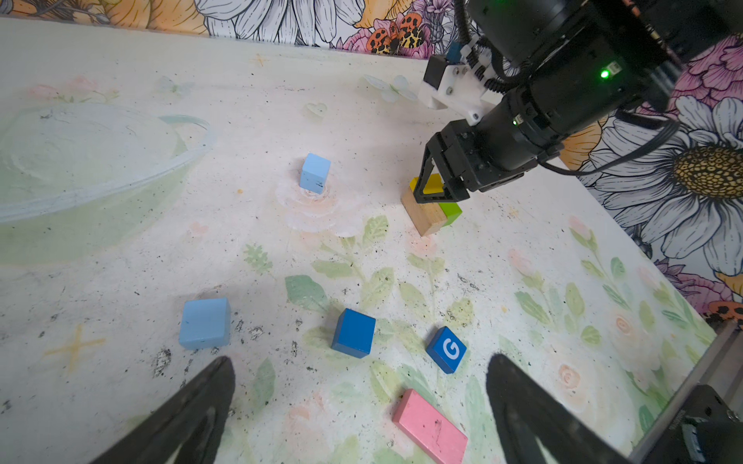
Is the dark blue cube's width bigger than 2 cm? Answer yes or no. Yes
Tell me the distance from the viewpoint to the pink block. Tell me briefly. From the viewpoint of this photo, the pink block is 22.5 cm away.
